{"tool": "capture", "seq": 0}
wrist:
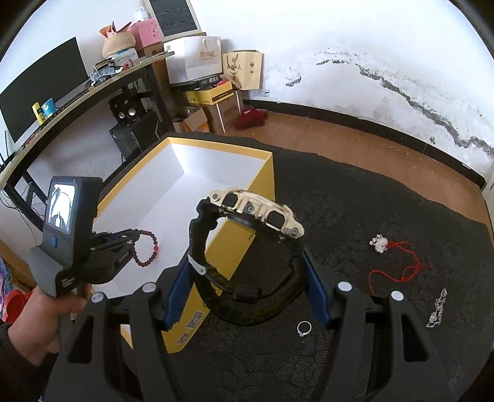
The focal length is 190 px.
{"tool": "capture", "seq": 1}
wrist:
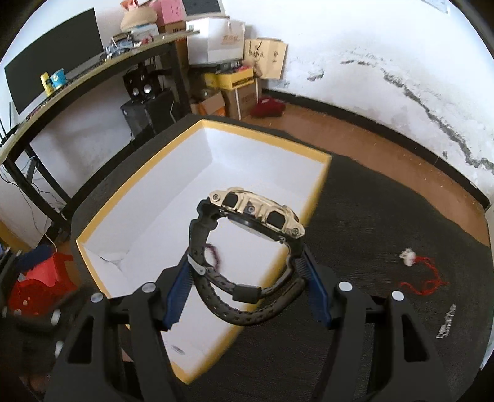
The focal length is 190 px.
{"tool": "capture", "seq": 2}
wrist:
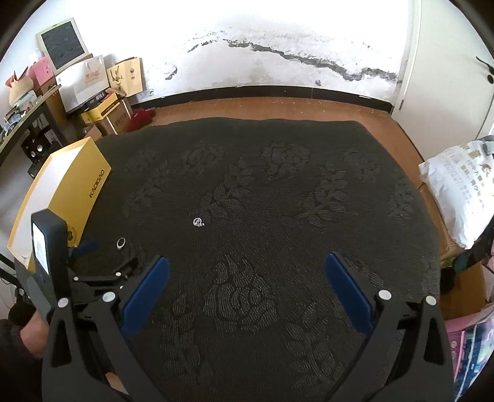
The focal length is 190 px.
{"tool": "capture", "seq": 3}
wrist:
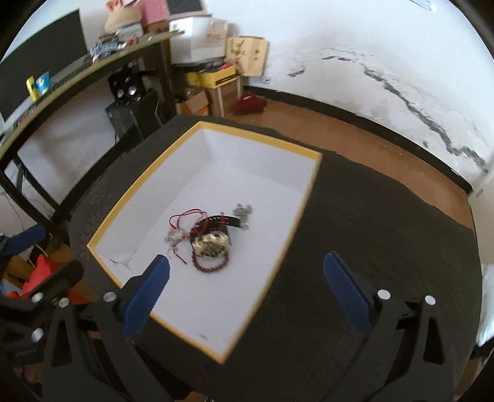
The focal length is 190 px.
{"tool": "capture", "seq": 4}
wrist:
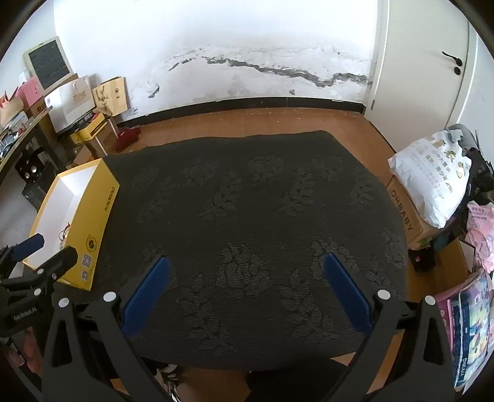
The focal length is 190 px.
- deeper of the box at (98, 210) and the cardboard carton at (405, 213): the cardboard carton
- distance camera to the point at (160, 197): 0.42 m
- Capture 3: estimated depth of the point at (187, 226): 0.33 m
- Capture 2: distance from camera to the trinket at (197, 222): 0.28 m
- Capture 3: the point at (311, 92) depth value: 1.30 m
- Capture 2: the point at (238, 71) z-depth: 1.25 m
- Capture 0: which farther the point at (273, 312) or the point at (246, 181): the point at (246, 181)
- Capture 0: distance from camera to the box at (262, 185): 0.26 m
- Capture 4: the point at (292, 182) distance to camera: 0.42 m
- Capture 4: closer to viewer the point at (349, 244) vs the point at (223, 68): the point at (349, 244)
